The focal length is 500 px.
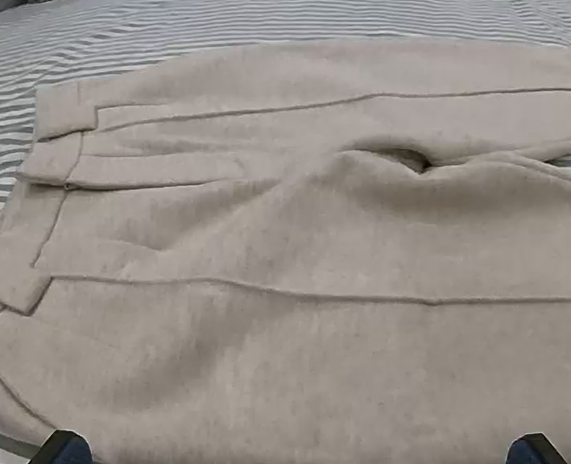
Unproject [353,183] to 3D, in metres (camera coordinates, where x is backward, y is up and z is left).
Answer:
(-0.318, 0.032, -0.044)

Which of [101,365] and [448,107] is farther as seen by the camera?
[448,107]

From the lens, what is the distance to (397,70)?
46.8 cm

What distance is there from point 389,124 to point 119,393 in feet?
0.937

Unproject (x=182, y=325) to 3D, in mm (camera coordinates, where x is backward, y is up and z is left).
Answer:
(-247, -47, 53)

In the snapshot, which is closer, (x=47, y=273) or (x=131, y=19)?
(x=47, y=273)

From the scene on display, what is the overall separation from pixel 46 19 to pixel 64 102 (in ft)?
1.480

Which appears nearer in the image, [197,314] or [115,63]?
[197,314]

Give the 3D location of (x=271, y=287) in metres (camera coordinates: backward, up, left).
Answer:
(-0.268, -0.030, 0.008)

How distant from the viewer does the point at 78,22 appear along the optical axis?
2.200 ft

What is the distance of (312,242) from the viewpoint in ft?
0.971

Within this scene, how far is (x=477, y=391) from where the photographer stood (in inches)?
8.72

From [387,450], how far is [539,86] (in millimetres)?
419

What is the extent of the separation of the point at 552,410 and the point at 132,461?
0.205 meters

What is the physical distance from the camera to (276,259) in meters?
0.283

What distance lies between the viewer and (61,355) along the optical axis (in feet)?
0.774

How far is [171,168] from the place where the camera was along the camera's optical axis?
342mm

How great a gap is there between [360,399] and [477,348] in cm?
7.0

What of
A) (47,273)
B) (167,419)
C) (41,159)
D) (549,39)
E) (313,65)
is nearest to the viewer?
(167,419)

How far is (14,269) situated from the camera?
274 millimetres

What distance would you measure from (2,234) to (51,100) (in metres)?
0.157

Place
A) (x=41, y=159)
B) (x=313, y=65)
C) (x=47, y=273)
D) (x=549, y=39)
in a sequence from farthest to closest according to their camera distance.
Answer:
(x=549, y=39) > (x=313, y=65) > (x=41, y=159) > (x=47, y=273)

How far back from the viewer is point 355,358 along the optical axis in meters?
0.240
